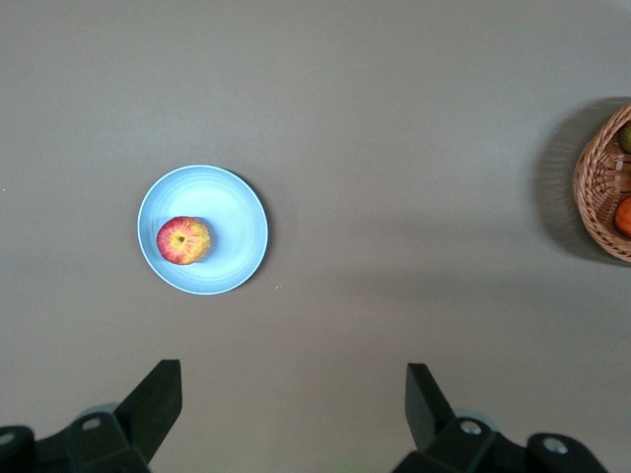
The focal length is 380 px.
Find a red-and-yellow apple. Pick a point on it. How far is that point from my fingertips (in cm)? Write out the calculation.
Where the fingertips would meet: at (294, 385), depth ~ 16.4 cm
Red-and-yellow apple: at (182, 238), depth ~ 54.4 cm
Ahead = object depth - fingertip depth = 54.4 - 16.4 = 38.0 cm
Right of the fingertips ~ -18.3 cm
Down from the fingertips ~ -6.5 cm
Distance = sqrt(ahead**2 + right**2 + down**2) = sqrt(38.0**2 + (-18.3)**2 + (-6.5)**2) = 42.7 cm
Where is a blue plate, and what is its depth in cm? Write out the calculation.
Pixel: (207, 192)
Edge pixels: (138, 229), (267, 229)
Apparent size = 267 - 138 = 129 px
Real size ~ 19.8 cm
Depth = focal length * real size / apparent size = 380 * 19.8 / 129 = 58.3 cm
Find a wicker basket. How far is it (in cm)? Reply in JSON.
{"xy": [601, 184], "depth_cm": 56.1}
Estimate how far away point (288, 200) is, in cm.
59.2
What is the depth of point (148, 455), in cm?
12.6
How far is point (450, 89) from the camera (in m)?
0.565
